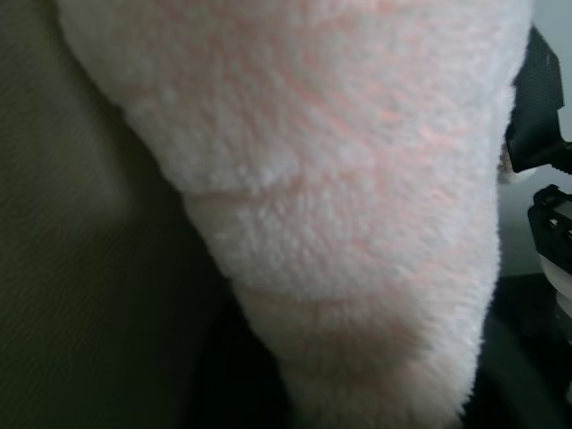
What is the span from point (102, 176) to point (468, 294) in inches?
2.61

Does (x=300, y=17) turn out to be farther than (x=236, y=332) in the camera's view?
No

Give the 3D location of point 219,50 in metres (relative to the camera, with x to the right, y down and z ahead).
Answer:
(-0.009, -0.021, 0.050)

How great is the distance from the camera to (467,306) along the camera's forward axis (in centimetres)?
5.9

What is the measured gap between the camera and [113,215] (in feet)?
0.237

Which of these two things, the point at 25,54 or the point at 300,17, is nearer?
the point at 300,17

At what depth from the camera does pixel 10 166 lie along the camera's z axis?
0.065 m

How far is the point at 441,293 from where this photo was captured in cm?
5.7

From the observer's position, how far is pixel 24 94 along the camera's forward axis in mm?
66

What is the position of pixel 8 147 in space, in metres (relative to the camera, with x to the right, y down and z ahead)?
(-0.047, -0.011, 0.065)

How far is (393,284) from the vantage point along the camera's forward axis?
53 mm

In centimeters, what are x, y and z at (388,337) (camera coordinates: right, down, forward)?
(1.5, 1.7, 5.5)

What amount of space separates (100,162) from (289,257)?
1.68 inches

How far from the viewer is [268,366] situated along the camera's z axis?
0.063 meters

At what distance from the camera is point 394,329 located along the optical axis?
0.179 feet

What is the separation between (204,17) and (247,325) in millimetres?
48

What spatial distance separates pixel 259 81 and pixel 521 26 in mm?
41

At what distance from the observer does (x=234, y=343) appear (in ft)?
0.214

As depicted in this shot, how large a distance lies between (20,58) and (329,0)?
2.12 inches

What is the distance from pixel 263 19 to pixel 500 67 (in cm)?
3.5
